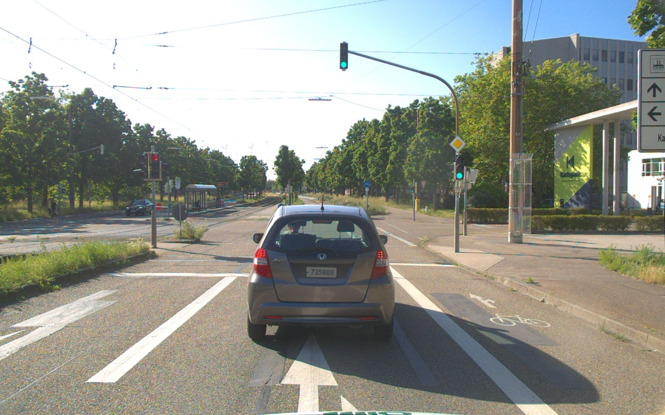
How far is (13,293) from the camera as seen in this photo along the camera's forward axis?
877 cm

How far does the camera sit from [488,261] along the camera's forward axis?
1577 cm

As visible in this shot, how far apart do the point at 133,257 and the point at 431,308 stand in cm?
891

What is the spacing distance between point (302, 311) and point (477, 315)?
331 cm

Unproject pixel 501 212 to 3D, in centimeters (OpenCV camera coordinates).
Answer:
(1273, 61, 4368)

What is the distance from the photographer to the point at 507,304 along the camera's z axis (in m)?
9.09

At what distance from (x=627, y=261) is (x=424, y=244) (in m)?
8.91

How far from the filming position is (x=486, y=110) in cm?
5609

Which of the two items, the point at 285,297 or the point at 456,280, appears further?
the point at 456,280

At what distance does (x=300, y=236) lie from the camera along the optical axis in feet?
24.7

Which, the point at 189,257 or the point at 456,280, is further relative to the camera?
the point at 189,257

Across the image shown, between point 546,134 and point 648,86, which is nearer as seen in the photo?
point 648,86

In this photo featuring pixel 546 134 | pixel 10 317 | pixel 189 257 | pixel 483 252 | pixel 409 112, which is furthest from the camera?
pixel 409 112

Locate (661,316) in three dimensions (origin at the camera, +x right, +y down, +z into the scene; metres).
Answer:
(4.33, 1.44, 7.49)

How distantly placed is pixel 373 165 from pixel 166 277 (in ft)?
218

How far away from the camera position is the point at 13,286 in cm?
874

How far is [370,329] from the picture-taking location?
269 inches

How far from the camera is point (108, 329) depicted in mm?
6953

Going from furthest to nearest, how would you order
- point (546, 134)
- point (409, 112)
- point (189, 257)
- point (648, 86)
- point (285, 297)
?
point (409, 112)
point (546, 134)
point (189, 257)
point (648, 86)
point (285, 297)

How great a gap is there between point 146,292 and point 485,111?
170 ft

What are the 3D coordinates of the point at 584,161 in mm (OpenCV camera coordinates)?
(21682, -3566, 49237)

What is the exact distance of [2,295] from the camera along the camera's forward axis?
8.43m

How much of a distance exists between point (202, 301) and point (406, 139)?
58301mm
